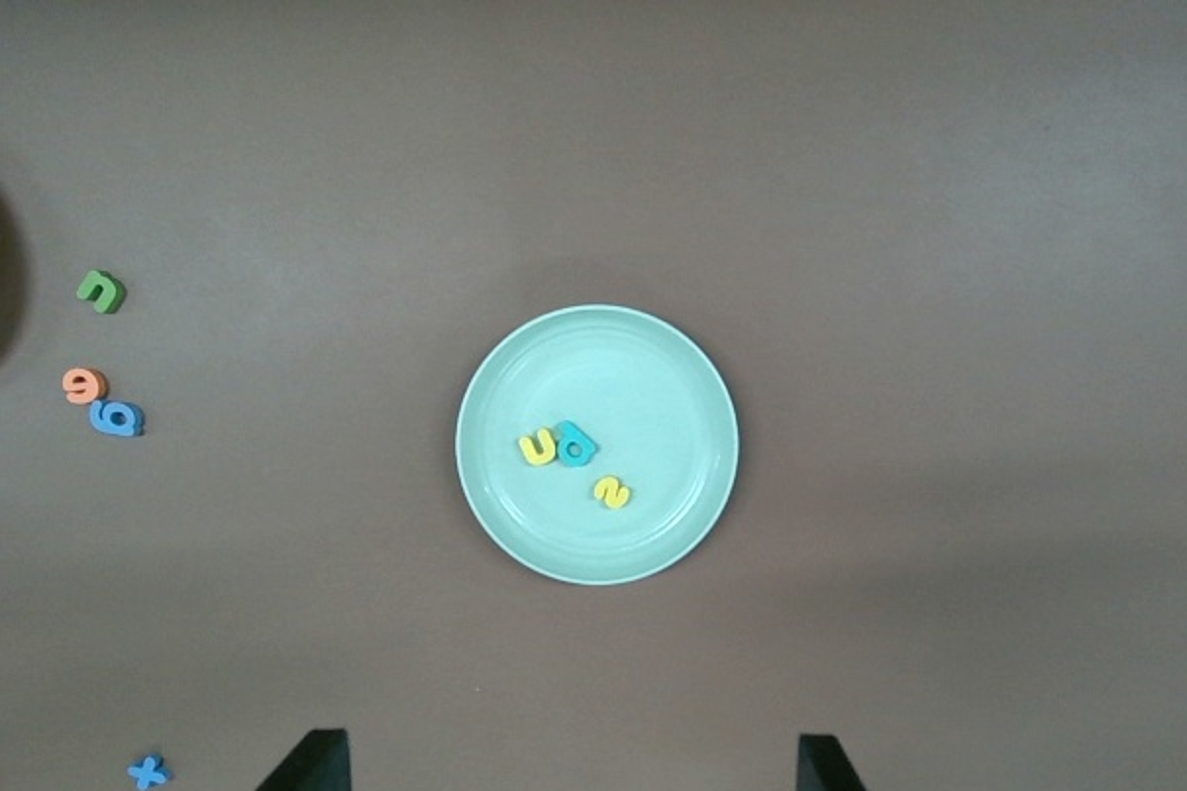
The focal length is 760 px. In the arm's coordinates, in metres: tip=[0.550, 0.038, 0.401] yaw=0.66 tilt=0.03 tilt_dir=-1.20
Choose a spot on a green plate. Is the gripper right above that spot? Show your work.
Green plate: pixel (666, 375)
Where the gripper would land: (614, 479)
Gap right in the picture ~ 0.038 m
Gap up in the picture ~ 0.074 m
Picture right, in the arm's axes = (cos(yaw), sin(yaw)) = (cos(0.66), sin(0.66)) = (0.790, 0.613)
Picture up, in the arm's axes = (-sin(yaw), cos(yaw)) = (-0.613, 0.790)
Move = gap right * picture right + gap up * picture up = 0.038 * (0.790, 0.613) + 0.074 * (-0.613, 0.790) = (-0.015, 0.082) m
Target = tip + move = (0.550, 0.038) + (-0.015, 0.082) = (0.535, 0.120) m
Length of the move = sqrt((-0.015)**2 + 0.082**2) = 0.083 m
Lined up (within 0.02 m)? 0.083 >= 0.02, so no
